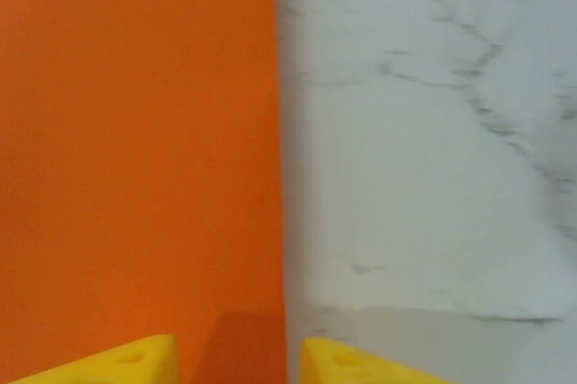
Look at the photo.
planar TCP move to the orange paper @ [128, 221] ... left by 3 cm, then up by 1 cm
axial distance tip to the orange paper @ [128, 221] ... 4 cm
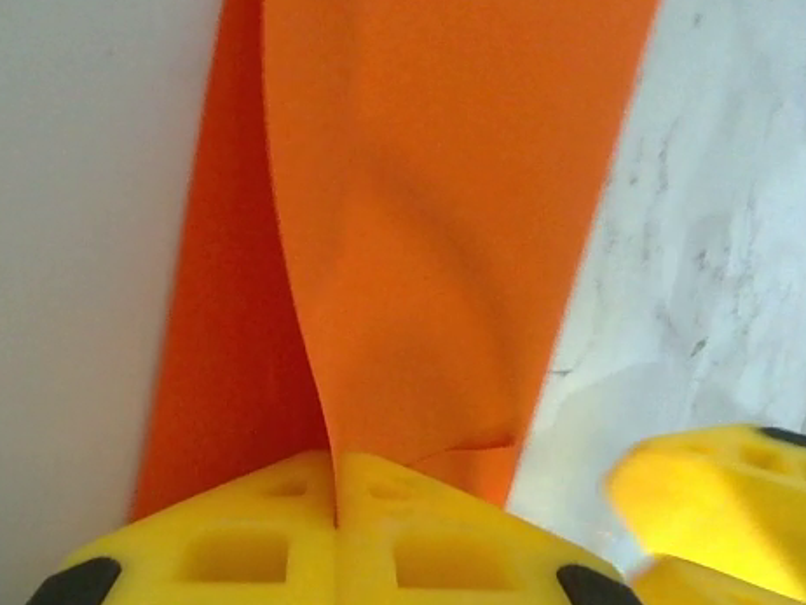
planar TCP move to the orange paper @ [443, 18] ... right by 1 cm, then up by 6 cm
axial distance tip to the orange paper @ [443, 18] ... 4 cm
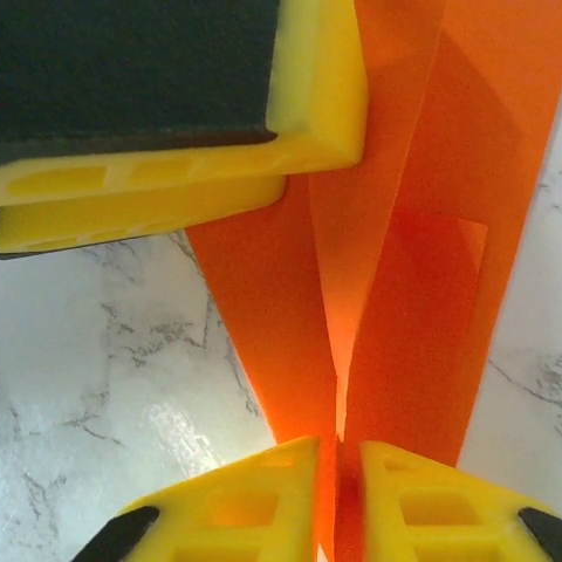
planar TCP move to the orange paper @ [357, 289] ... right by 0 cm, then up by 3 cm
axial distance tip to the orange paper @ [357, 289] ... 2 cm
